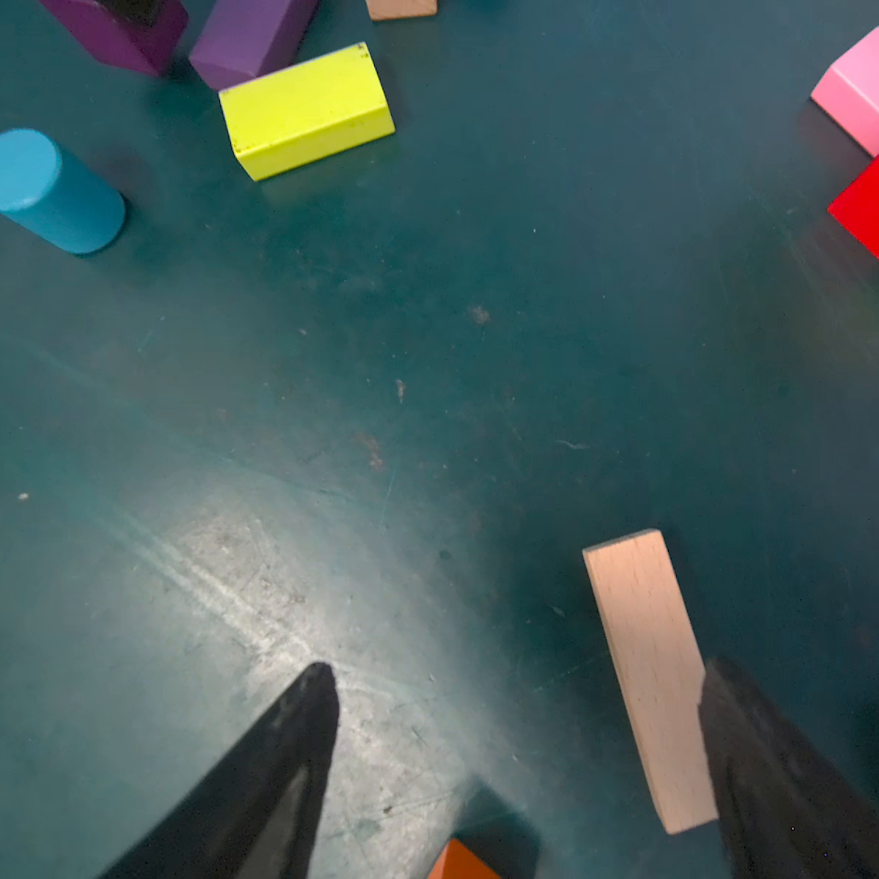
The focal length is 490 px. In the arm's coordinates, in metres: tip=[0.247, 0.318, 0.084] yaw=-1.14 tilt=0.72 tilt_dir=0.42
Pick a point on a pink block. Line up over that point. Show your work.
Pink block: at (876, 89)
Spot straight below the gripper: (508, 634)
Error right in the picture ≈ 0.142 m
Error up in the picture ≈ 0.190 m
Picture right, in the arm's axes = (cos(yaw), sin(yaw)) = (cos(-1.14), sin(-1.14)) = (0.418, -0.909)
Picture up, in the arm's axes = (-sin(yaw), cos(yaw)) = (0.909, 0.418)
Move = error right × picture right + error up × picture up = 0.142 × (0.418, -0.909) + 0.190 × (0.909, 0.418) = (0.232, -0.050) m
Goal = tip + move = (0.247, 0.318) + (0.232, -0.050) = (0.479, 0.268) m
Length of the move = √(0.232² + (-0.050)²) = 0.237 m
Lined up already (within 0.02 m)? 0.237 ≥ 0.02, so no
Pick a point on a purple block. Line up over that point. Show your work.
Purple block: at (251, 34)
Spot straight below the gripper: (508, 634)
Error right in the picture ≈ -0.107 m
Error up in the picture ≈ 0.211 m
Picture right, in the arm's axes = (cos(yaw), sin(yaw)) = (cos(-1.14), sin(-1.14)) = (0.418, -0.909)
Picture up, in the arm's axes = (-sin(yaw), cos(yaw)) = (0.909, 0.418)
Move = error right × picture right + error up × picture up = -0.107 × (0.418, -0.909) + 0.211 × (0.909, 0.418) = (0.147, 0.185) m
Goal = tip + move = (0.247, 0.318) + (0.147, 0.185) = (0.394, 0.503) m
Length of the move = √(0.147² + 0.185²) = 0.236 m
Lined up already (within 0.02 m)? 0.236 ≥ 0.02, so no
